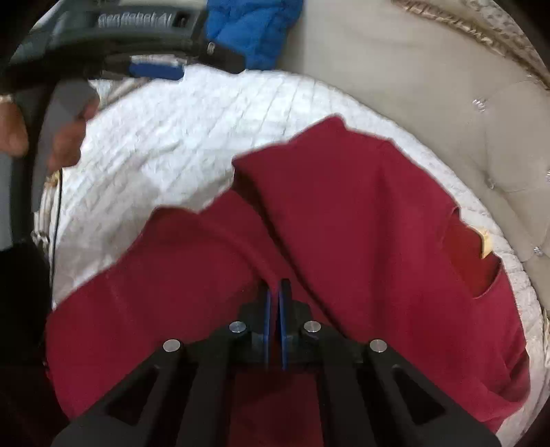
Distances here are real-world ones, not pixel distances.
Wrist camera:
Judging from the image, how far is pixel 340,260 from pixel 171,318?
Somewhere around 11.2 cm.
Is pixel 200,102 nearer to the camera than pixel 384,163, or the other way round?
Should be pixel 384,163.
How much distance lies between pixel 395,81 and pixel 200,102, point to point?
About 33.0 cm, straight-line.
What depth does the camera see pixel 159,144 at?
It's 22.4 cm away.
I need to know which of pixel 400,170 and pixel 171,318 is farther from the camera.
It would be pixel 400,170.
